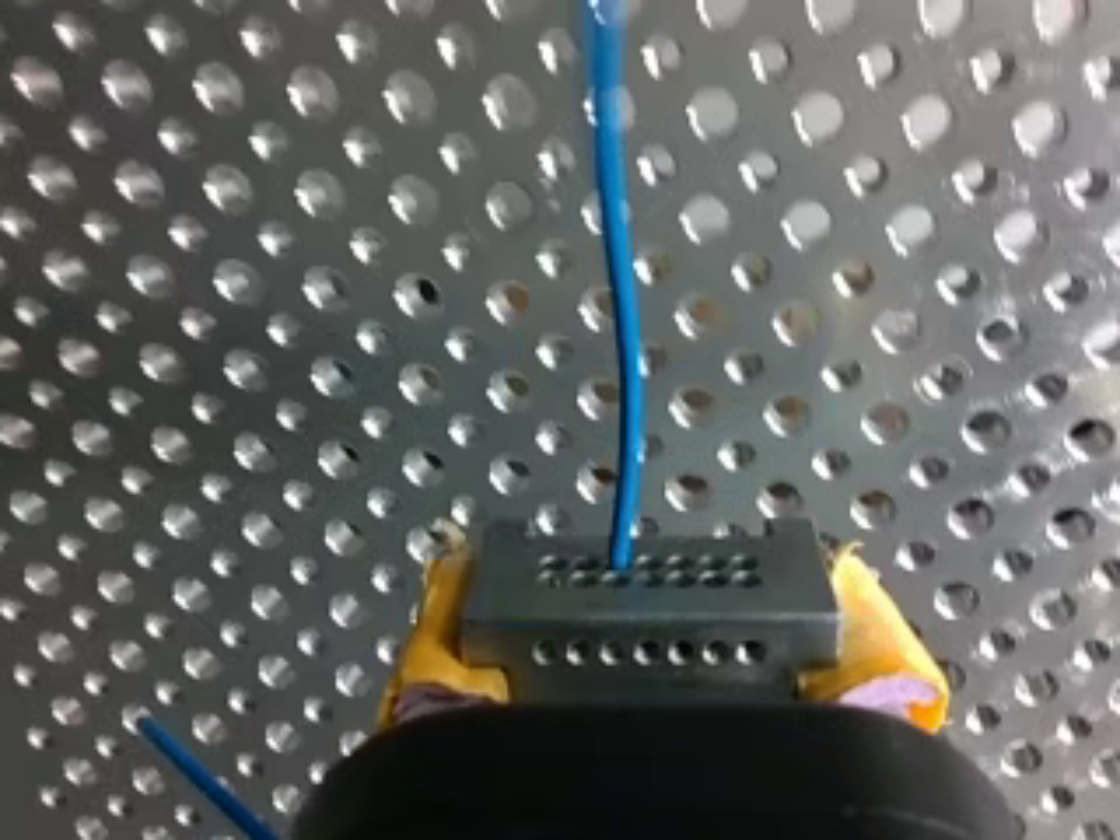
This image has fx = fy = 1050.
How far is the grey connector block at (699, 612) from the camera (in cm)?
11.6
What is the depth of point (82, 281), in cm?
23.5
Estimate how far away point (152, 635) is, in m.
0.268
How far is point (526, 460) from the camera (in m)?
0.235
